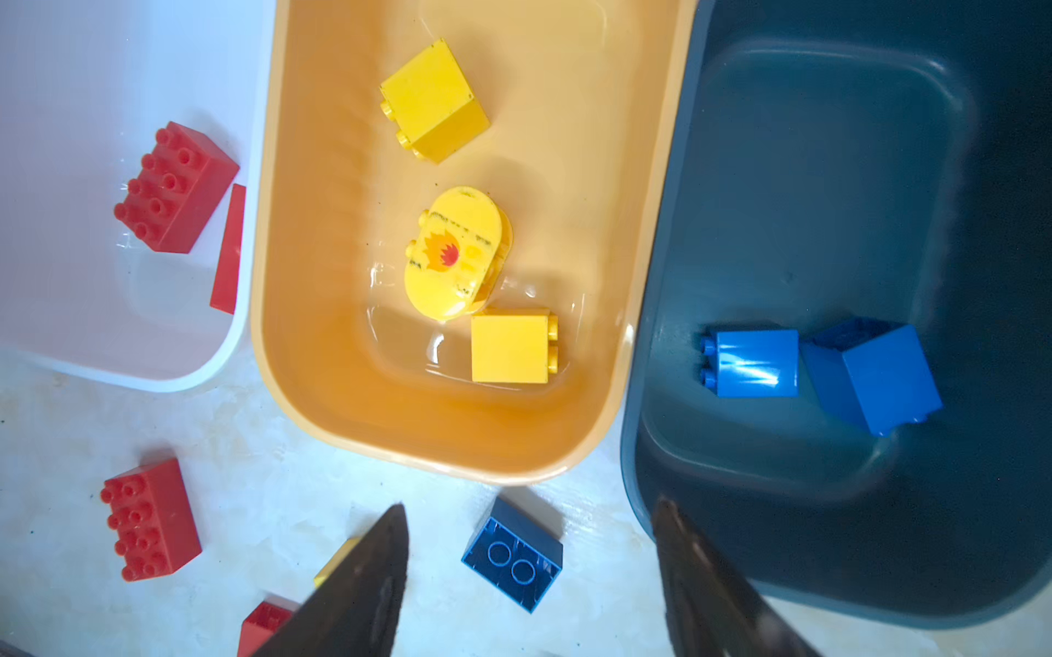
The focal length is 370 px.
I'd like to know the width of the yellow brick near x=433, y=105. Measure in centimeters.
4 cm.
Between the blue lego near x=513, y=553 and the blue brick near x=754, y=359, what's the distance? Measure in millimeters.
161 mm.
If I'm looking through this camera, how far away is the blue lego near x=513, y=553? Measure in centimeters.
21 cm.
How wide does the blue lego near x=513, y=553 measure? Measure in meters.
0.05 m.
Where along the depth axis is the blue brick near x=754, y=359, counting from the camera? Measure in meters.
0.19 m.
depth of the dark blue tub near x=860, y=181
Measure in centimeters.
19 cm.
